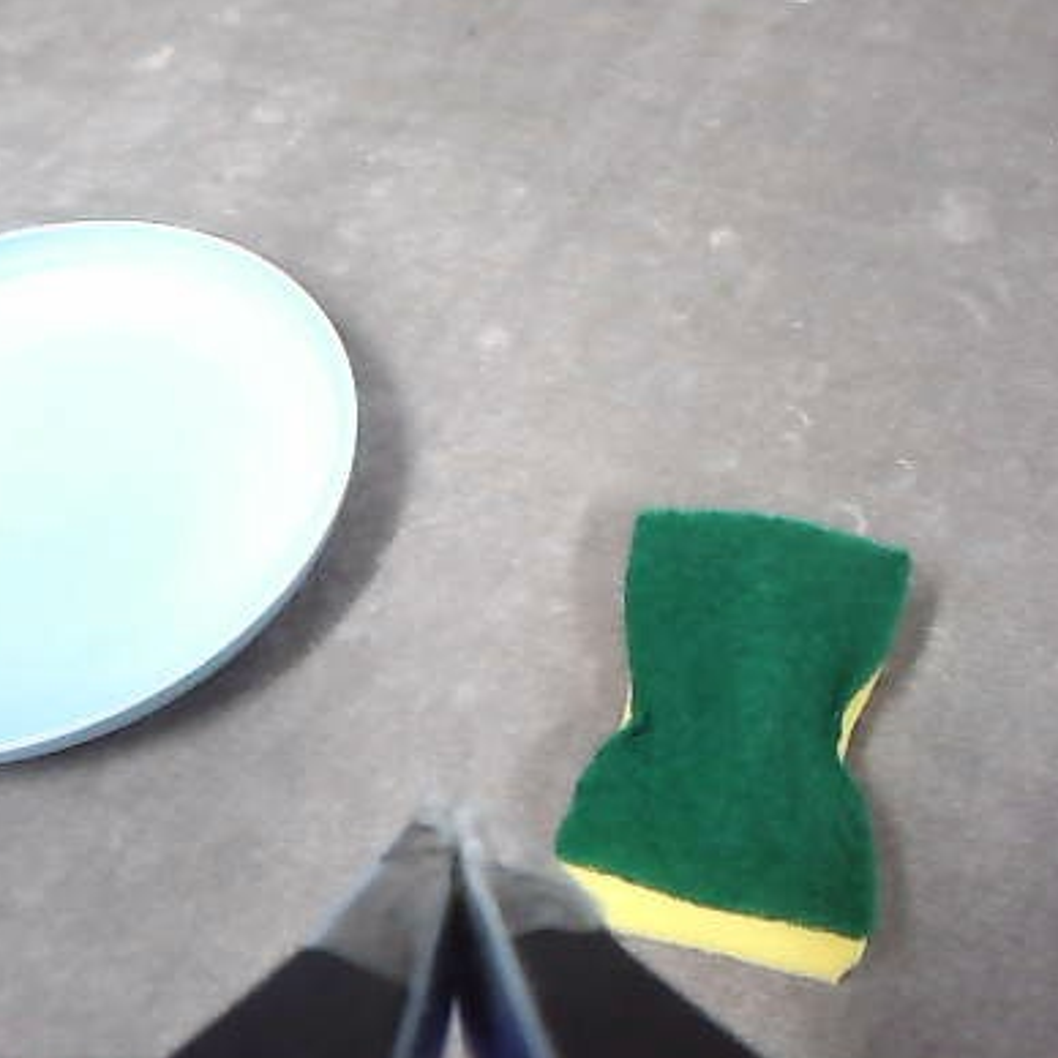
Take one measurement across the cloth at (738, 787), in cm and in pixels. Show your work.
Physical size ≈ 10.3 cm
Endpoints: (699, 949), (802, 523)
Size in pixels = √((802 − 699)² + (949 − 523)²) = 438 px
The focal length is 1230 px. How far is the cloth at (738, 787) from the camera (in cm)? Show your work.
Distance = focal length × physical size ÷ size in pixels = 1230 × 10.3 ÷ 438 = 28.9 cm
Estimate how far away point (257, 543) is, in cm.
34.9
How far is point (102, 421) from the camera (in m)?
0.385
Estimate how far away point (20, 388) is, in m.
0.397
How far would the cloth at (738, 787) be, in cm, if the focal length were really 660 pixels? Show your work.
Distance = focal length × physical size ÷ size in pixels = 660 × 10.3 ÷ 438 = 15.5 cm
